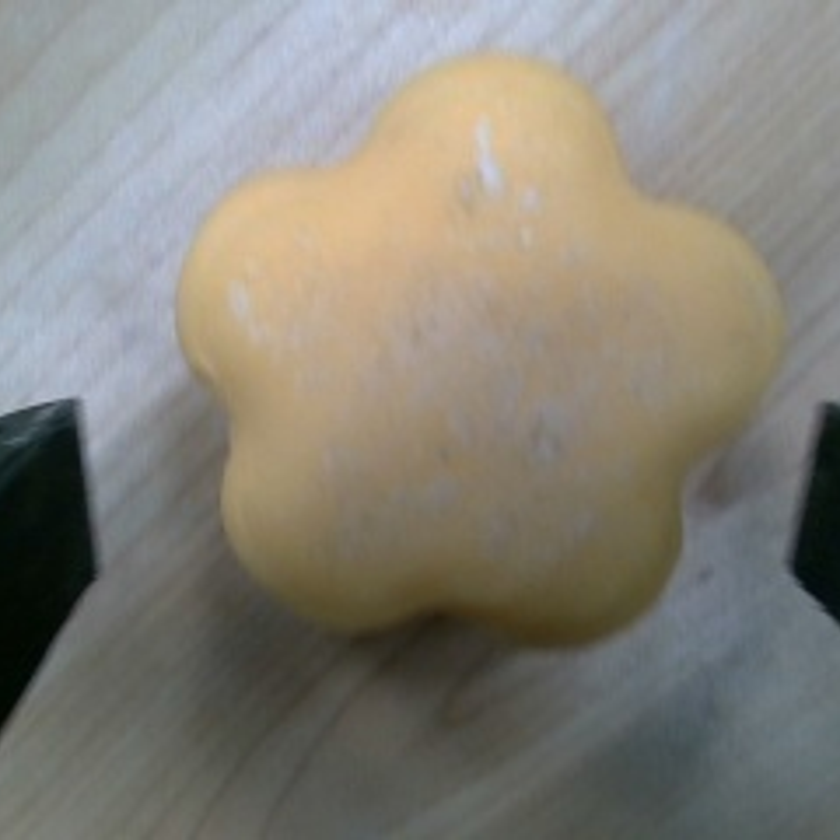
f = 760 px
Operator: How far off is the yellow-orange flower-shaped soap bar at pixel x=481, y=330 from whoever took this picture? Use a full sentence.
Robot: The yellow-orange flower-shaped soap bar at pixel x=481, y=330 has a depth from the camera of 0.079 metres.
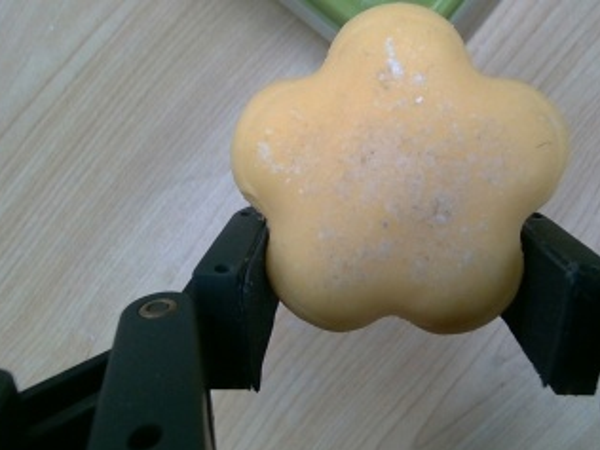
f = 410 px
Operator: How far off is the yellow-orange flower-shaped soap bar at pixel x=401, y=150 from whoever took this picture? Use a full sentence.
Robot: The yellow-orange flower-shaped soap bar at pixel x=401, y=150 has a depth from the camera of 0.074 metres.
